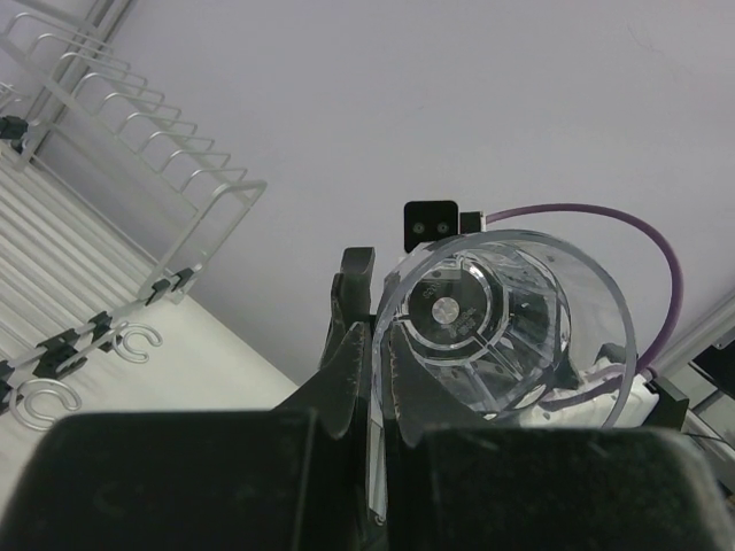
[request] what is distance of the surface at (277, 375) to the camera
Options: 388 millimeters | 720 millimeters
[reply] 720 millimeters
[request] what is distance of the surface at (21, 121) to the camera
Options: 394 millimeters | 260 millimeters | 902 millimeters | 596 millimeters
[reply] 596 millimeters
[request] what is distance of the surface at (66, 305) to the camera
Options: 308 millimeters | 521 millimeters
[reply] 521 millimeters
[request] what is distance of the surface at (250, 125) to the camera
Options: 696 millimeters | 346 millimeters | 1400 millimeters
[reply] 696 millimeters
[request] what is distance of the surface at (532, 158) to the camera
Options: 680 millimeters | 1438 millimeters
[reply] 680 millimeters
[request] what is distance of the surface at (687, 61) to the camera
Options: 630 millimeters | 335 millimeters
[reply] 630 millimeters
